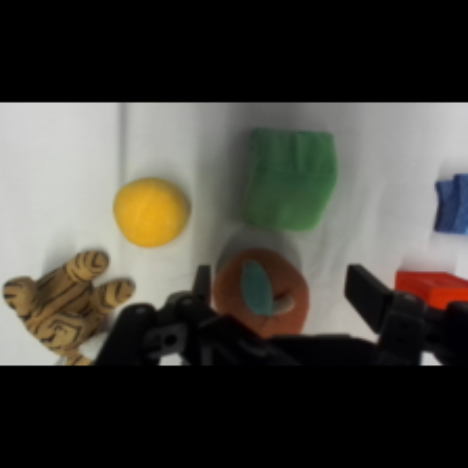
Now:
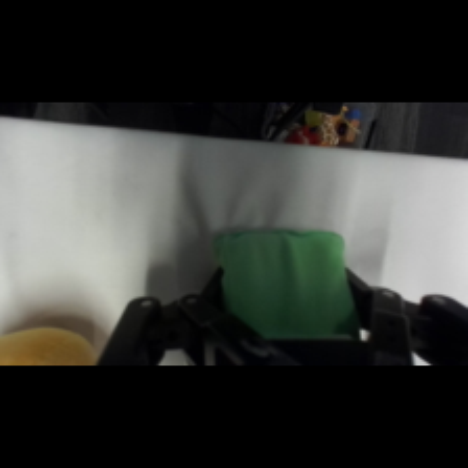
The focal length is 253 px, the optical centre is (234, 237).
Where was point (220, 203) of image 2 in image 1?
[249, 116]
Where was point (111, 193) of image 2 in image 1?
[190, 112]
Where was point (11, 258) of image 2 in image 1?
[141, 150]
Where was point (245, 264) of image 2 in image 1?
[263, 141]
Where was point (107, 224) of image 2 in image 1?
[188, 130]
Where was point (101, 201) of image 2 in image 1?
[185, 117]
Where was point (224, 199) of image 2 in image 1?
[251, 113]
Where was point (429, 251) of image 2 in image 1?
[384, 143]
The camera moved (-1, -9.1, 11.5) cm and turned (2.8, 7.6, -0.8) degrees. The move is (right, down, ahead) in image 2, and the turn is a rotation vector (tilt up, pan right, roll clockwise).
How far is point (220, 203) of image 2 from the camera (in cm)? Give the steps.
Match in image 1: (249, 116)
Lens distortion: small
Without the rotation = (249, 116) rotated by (-2.8, -7.6, 0.8) degrees = (217, 131)
Disparity in y = 131 - 203 = -72 px
Pixels from centre = 131 - 237 = -106 px
Depth = (focal length * move down - pixels from centre * move ahead) / disparity = (253 * (-9.1) - (-106) * 11.5) / (-72) = (-2302.3 - (-1219)) / (-72) = -1083.3 / (-72) = 15.0 cm
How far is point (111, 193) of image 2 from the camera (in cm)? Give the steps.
Match in image 1: (190, 112)
Lens distortion: small
Without the rotation = (190, 112) rotated by (-2.8, -7.6, 0.8) degrees = (158, 123)
Disparity in y = 123 - 193 = -70 px
Pixels from centre = 123 - 237 = -114 px
Depth = (focal length * move down - pixels from centre * move ahead) / disparity = (253 * (-9.1) - (-114) * 11.5) / (-70) = (-2302.3 - (-1311)) / (-70) = -991.3 / (-70) = 14.2 cm
